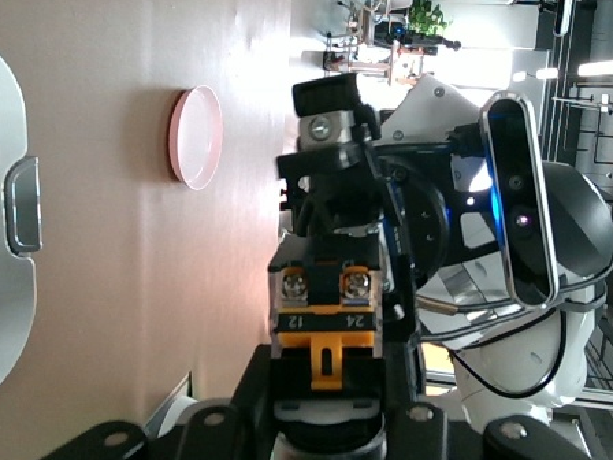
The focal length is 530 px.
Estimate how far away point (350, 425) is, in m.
0.13
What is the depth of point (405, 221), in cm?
21.4
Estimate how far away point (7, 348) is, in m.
0.35
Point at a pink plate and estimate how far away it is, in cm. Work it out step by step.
Pixel: (194, 125)
Endpoints: (195, 88), (195, 189)
Span in the image = 189 - 88 = 101 px
True span ~ 16.8 cm
Depth = focal length * true span / span in the image = 530 * 16.8 / 101 = 88.2 cm
